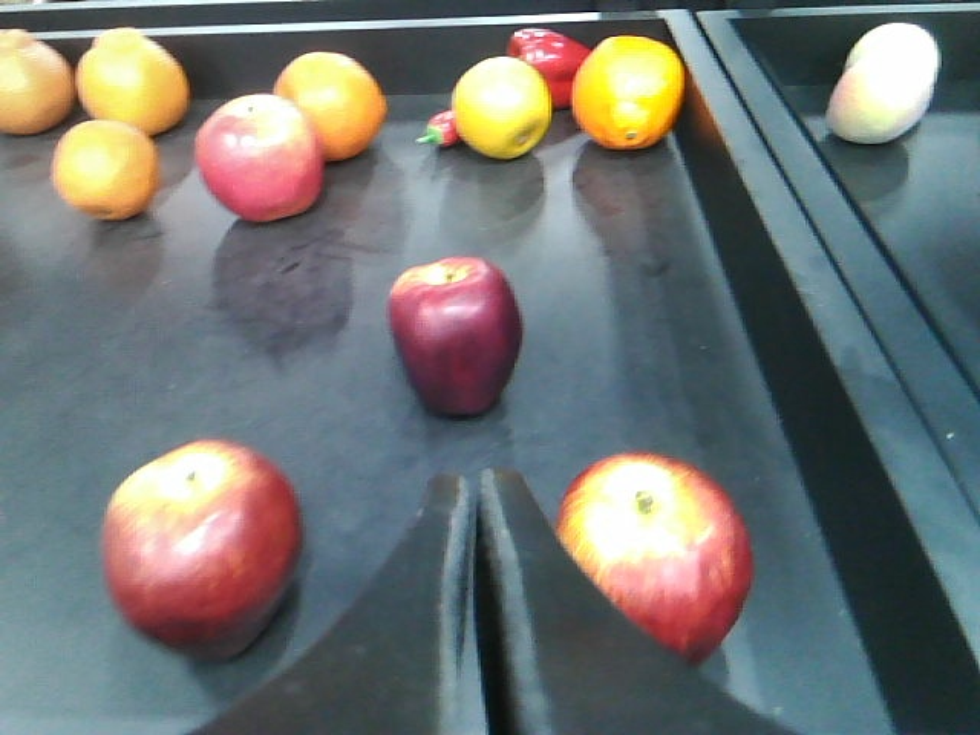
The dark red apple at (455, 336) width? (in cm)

6.9 cm

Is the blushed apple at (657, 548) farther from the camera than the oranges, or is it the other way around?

the oranges

